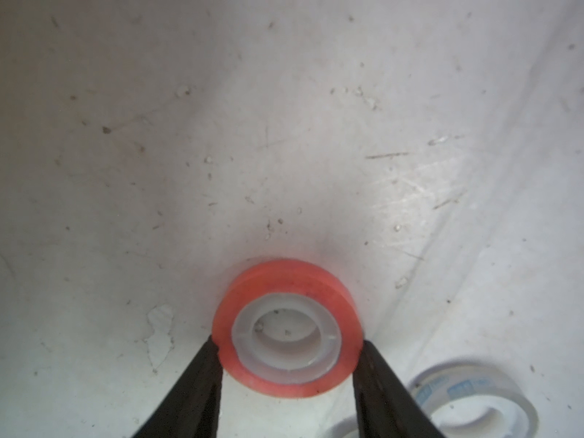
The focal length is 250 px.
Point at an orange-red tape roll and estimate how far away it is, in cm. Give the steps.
Location: (279, 276)
Edges: (219, 306), (360, 352)
Apparent size = sqrt((360 - 219)^2 + (352 - 306)^2) = 148 px
Actual size: about 5.1 cm
Depth = focal length * actual size / apparent size = 250 * 5.1 / 148 = 8.6 cm
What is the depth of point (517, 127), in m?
0.068
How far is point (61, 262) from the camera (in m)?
0.093
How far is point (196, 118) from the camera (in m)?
0.073
